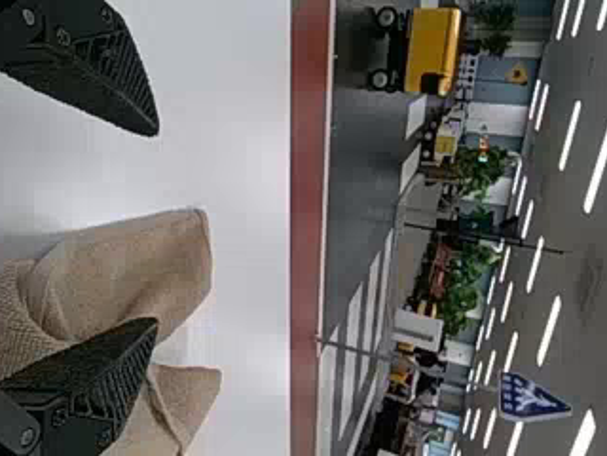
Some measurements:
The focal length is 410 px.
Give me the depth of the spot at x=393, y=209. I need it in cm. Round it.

647

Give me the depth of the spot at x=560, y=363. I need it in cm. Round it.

557

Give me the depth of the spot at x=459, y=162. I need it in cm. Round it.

887

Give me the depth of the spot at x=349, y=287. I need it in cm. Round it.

461

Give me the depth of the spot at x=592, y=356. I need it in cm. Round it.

451

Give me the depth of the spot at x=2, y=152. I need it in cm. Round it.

24

